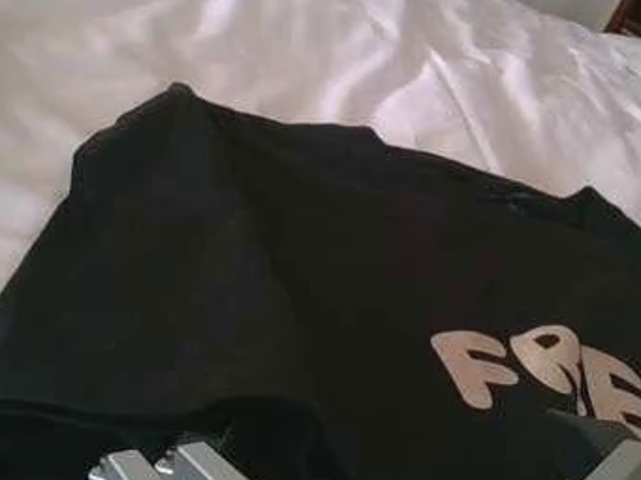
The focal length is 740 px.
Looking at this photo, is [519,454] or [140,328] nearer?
[140,328]

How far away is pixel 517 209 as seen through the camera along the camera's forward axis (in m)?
0.438

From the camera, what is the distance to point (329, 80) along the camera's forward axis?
564 millimetres

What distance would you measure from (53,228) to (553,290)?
0.230 m

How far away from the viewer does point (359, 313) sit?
29.2 centimetres

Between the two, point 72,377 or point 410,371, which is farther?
point 410,371

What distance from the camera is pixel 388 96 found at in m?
0.571

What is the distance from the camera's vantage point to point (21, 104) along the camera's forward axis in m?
0.339

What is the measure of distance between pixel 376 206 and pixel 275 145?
0.069m

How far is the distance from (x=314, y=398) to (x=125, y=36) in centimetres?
33.8

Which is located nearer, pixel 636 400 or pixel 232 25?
pixel 636 400

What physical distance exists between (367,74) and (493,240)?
260mm

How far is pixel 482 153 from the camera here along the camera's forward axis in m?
0.536

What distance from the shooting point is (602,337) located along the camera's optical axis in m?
0.342

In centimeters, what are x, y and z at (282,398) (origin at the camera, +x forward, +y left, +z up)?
(19.4, 1.0, -4.1)

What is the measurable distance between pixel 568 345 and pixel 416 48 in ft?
1.487

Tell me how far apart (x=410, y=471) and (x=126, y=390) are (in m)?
0.092

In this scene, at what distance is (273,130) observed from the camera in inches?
16.69

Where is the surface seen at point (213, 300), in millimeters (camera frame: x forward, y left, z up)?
(234, 33, -19)

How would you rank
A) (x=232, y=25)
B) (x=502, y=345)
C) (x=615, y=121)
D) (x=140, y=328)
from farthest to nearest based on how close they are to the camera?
(x=615, y=121) > (x=232, y=25) > (x=502, y=345) > (x=140, y=328)

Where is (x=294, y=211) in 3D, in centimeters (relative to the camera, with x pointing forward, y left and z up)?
(33.8, 1.2, 1.3)

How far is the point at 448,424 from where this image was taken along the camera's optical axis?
254 mm

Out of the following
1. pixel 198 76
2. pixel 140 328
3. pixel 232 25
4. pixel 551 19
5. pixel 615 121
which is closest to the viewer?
pixel 140 328
